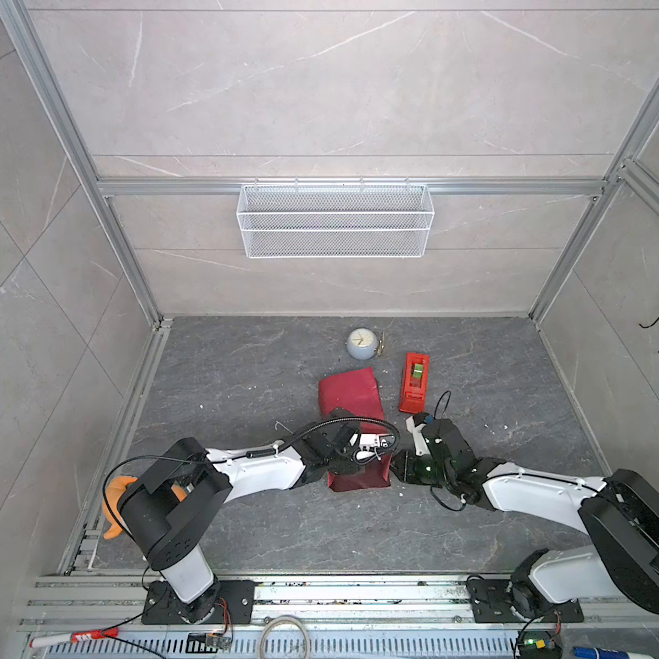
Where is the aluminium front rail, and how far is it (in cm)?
(338, 617), 74.2 cm
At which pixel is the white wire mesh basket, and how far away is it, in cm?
(267, 227), 95.2 cm
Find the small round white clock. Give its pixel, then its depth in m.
(362, 343), 1.110 m
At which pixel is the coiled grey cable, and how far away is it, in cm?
(267, 619), 73.1 cm
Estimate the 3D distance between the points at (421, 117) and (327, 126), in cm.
19.7
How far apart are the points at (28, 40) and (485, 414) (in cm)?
121.2
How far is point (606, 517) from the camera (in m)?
0.449
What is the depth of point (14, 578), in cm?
73.5
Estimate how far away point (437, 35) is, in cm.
72.2
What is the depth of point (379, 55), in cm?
74.1
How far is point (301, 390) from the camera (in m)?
1.058
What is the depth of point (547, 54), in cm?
75.0
